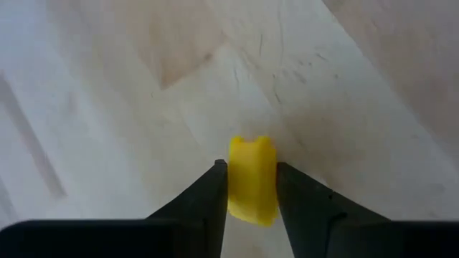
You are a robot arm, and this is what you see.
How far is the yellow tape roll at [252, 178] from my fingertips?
13 mm.
